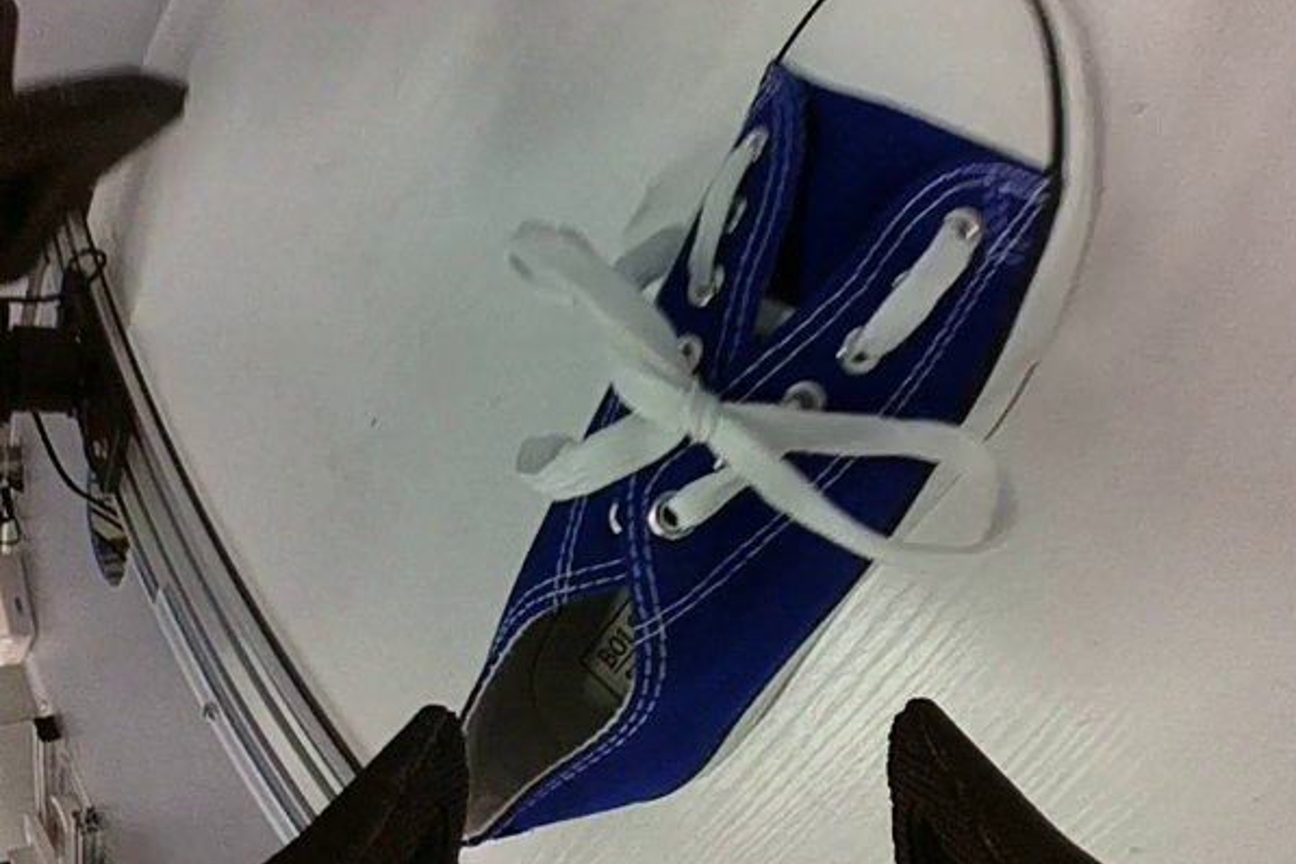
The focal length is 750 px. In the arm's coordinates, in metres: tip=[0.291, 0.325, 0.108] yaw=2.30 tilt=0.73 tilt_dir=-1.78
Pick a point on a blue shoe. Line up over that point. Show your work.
Blue shoe: pixel (821, 344)
Where the gripper would land: (875, 593)
Error right in the picture ~ 0.002 m
Error up in the picture ~ 0.060 m
Picture right, in the arm's axes = (cos(yaw), sin(yaw)) = (cos(2.30), sin(2.30)) = (-0.666, 0.746)
Picture up, in the arm's axes = (-sin(yaw), cos(yaw)) = (-0.746, -0.666)
Move = error right * picture right + error up * picture up = 0.002 * (-0.666, 0.746) + 0.060 * (-0.746, -0.666) = (-0.046, -0.038) m
Goal = tip + move = (0.291, 0.325) + (-0.046, -0.038) = (0.245, 0.287) m
Distance to move = sqrt((-0.046)**2 + (-0.038)**2) = 0.060 m
Lined up before the move (within 0.02 m)? 0.060 >= 0.02, so no
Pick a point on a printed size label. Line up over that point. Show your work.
Printed size label: pixel (611, 658)
Where the gripper would land: (875, 593)
Error right in the picture ~ -0.043 m
Error up in the picture ~ -0.006 m
Picture right, in the arm's axes = (cos(yaw), sin(yaw)) = (cos(2.30), sin(2.30)) = (-0.666, 0.746)
Picture up, in the arm's axes = (-sin(yaw), cos(yaw)) = (-0.746, -0.666)
Move = error right * picture right + error up * picture up = -0.043 * (-0.666, 0.746) + (-0.006) * (-0.746, -0.666) = (0.033, -0.028) m
Goal = tip + move = (0.291, 0.325) + (0.033, -0.028) = (0.324, 0.297) m
Distance to move = sqrt(0.033**2 + (-0.028)**2) = 0.043 m
Lined up before the move (within 0.02 m)? 0.043 >= 0.02, so no
